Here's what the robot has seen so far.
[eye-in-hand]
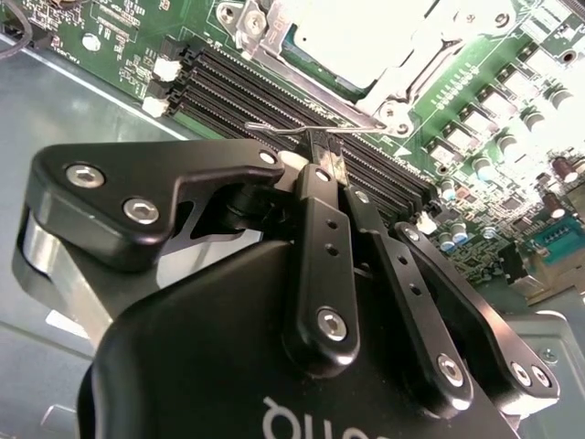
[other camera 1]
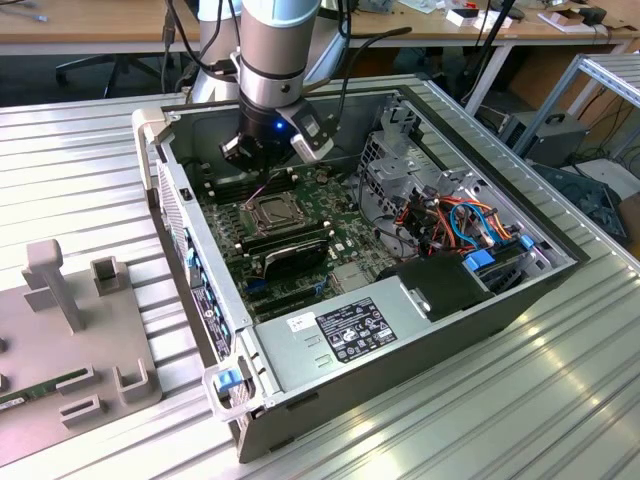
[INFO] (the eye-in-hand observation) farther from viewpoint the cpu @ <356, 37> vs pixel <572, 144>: pixel <572, 144>
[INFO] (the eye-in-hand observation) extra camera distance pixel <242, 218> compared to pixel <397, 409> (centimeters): 4.9
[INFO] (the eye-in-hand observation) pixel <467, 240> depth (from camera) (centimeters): 21.8
